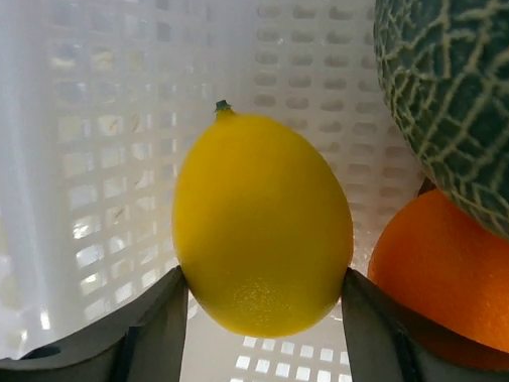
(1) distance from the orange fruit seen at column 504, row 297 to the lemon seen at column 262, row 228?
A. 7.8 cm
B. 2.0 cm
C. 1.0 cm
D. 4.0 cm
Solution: A.
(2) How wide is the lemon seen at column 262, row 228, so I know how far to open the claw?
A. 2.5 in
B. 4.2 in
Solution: A.
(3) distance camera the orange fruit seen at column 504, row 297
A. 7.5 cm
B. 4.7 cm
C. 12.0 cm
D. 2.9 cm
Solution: C.
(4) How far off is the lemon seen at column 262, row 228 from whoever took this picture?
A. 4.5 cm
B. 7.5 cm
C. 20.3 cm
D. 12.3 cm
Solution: D.
